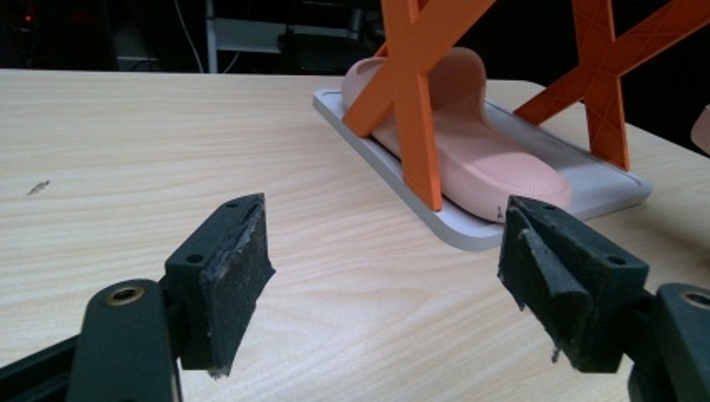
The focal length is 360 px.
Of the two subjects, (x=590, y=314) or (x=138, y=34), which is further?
(x=138, y=34)

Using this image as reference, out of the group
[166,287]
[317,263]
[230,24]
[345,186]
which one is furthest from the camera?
[230,24]

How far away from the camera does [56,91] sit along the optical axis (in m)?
0.328

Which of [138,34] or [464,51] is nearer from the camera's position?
[464,51]

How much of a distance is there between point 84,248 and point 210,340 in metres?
0.161

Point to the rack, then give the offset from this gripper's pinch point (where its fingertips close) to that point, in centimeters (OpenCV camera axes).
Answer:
[419, 101], offset (3.3, -7.3, 12.5)

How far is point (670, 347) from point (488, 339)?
133mm

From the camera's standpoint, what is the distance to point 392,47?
25.4 cm

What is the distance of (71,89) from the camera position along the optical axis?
0.337 m

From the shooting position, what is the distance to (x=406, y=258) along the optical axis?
21.7 cm

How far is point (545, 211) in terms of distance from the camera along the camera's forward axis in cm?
9.2

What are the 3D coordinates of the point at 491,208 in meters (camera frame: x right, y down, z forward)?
(0.087, 0.005, 0.231)

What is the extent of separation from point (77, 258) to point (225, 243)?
0.153 m

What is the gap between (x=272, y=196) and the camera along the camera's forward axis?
9.74 inches

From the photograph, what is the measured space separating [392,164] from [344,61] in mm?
1204

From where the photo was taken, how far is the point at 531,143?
376 millimetres

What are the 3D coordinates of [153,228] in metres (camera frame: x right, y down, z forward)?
(-0.115, 0.016, 0.205)

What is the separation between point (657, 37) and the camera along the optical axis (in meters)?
0.309
